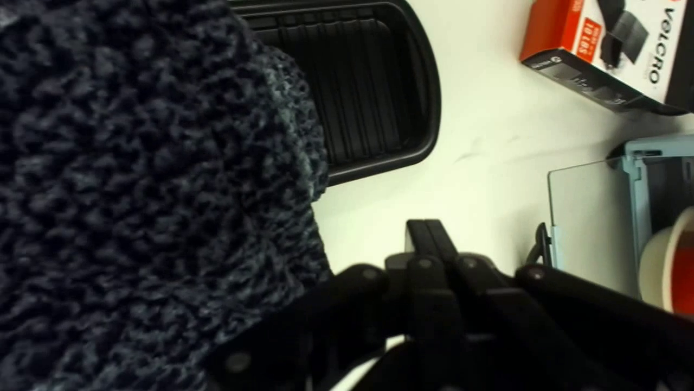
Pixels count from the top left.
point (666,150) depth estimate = 436 mm
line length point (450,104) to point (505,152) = 86 mm
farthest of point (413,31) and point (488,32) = point (488,32)
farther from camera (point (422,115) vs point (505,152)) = point (505,152)
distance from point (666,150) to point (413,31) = 314 mm
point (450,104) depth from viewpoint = 403 mm
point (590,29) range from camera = 391 mm
